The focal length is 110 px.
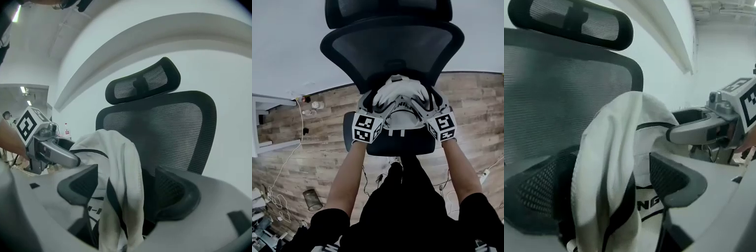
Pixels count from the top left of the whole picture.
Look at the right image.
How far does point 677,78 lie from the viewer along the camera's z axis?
5.369ft

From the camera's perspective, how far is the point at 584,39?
0.694 feet

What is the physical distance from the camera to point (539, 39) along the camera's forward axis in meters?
0.122

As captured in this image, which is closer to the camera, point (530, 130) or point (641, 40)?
point (530, 130)

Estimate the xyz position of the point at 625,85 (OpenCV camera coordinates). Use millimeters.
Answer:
(-13, -146, 367)

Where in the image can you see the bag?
[614, 149]

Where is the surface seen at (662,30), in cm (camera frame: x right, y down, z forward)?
(36.0, -86.0, 75.5)

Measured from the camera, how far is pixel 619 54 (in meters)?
0.307

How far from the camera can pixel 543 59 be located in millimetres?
149

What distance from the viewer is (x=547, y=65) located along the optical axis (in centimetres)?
16.2

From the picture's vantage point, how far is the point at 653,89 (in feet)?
3.073

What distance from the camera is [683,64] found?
71.72 inches

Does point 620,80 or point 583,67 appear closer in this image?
point 583,67

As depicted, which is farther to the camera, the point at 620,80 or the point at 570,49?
the point at 620,80

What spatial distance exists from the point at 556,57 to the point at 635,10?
0.659m

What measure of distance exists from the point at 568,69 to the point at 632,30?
0.244 metres

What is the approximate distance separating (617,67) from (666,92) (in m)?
1.112

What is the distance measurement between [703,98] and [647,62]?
8.572 feet
